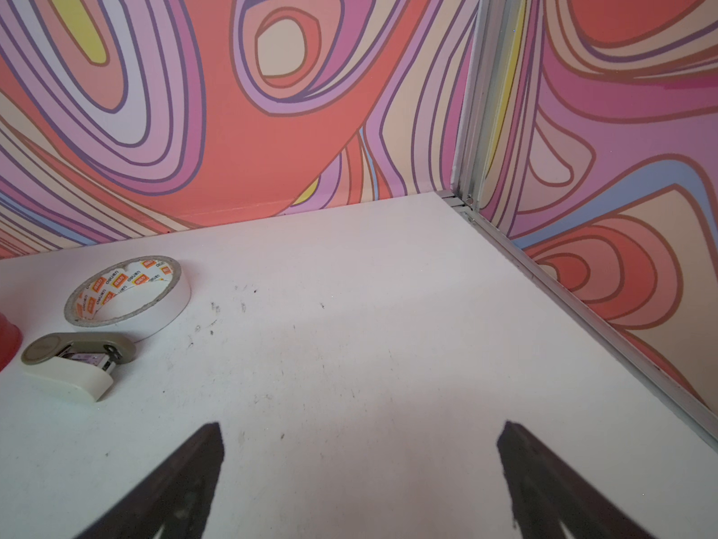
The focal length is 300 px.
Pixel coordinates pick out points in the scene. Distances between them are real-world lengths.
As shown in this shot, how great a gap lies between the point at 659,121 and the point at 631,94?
3.5cm

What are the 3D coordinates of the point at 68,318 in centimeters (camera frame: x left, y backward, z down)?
(23.4, -24.1, 3.7)

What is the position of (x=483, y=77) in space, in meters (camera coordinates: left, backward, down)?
(-0.168, -0.407, -0.244)

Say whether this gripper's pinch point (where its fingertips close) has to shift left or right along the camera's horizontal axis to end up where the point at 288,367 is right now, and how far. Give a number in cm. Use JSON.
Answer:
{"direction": "left", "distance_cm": 5.2}

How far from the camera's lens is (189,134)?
374mm

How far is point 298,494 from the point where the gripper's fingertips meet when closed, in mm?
105

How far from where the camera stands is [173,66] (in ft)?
1.106

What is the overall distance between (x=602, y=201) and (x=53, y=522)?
46.7 cm

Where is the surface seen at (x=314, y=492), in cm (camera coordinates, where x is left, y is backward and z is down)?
(2.5, -16.9, 11.7)

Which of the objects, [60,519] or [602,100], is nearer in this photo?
[60,519]

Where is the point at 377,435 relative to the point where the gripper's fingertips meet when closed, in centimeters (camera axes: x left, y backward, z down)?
(-1.3, -9.7, 4.9)

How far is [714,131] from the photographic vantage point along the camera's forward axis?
21.3 cm

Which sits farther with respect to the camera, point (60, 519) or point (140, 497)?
point (60, 519)

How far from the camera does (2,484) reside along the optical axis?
0.176m

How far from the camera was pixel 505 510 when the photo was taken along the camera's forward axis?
0.525ft

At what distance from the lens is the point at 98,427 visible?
20.0 centimetres

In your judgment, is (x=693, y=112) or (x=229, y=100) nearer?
(x=693, y=112)

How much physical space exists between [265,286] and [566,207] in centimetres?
33.9

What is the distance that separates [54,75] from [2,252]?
0.233 metres

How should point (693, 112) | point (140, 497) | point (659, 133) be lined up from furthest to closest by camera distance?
point (659, 133) > point (693, 112) > point (140, 497)

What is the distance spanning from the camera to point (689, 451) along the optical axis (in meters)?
0.179

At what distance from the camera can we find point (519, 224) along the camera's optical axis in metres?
0.414

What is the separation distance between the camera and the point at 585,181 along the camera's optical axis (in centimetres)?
31.0

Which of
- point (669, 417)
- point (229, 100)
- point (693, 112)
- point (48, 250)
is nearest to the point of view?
point (669, 417)

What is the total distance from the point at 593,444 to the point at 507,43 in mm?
414

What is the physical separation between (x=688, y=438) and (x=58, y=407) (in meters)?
0.413

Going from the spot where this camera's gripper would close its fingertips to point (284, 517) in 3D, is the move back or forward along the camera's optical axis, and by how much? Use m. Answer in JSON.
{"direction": "forward", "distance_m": 0.066}
